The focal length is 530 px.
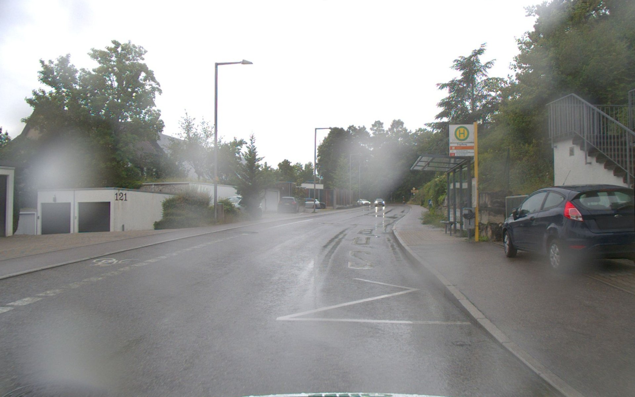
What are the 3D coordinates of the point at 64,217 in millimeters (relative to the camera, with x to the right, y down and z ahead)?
(-15066, 1241, 31198)

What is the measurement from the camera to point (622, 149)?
1091cm

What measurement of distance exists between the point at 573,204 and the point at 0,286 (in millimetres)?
9533

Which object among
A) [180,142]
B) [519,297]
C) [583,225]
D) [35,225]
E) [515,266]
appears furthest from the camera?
[180,142]

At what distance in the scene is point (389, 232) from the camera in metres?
24.6

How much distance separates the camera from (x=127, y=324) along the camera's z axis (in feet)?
20.7

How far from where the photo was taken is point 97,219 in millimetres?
30231

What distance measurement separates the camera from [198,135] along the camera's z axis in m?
45.1

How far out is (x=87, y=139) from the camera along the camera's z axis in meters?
35.8

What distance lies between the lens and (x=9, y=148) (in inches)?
1518

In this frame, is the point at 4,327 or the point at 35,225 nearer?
the point at 4,327

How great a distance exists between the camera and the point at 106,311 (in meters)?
7.00

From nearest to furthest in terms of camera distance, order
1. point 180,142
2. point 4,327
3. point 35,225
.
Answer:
point 4,327 → point 35,225 → point 180,142

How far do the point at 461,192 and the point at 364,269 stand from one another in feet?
25.4

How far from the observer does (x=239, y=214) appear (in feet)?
106

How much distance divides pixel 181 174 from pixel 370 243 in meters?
27.8

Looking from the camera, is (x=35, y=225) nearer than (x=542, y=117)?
No

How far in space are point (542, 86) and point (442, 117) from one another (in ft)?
131

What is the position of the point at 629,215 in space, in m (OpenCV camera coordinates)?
(5.03, 0.32, 8.76)

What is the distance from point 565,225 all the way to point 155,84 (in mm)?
33850

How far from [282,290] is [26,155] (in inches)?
1393

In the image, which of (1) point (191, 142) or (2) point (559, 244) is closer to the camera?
(2) point (559, 244)

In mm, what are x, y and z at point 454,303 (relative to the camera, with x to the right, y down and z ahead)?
(1939, 1518, 7843)
